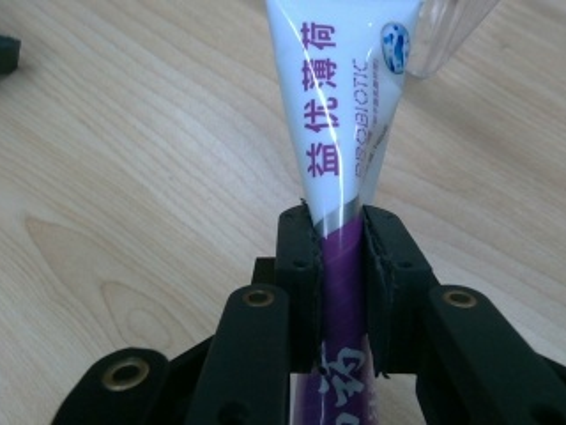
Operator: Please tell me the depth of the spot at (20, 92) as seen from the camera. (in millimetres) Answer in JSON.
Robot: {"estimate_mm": 225}
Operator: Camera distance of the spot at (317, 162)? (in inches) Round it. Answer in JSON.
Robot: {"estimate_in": 4}
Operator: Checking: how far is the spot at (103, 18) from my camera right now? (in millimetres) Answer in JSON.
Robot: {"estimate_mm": 232}
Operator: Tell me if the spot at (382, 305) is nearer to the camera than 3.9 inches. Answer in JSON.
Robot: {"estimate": true}
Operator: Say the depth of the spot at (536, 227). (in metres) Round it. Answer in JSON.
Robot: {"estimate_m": 0.16}
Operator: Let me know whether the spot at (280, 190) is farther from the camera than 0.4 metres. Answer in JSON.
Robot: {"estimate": false}
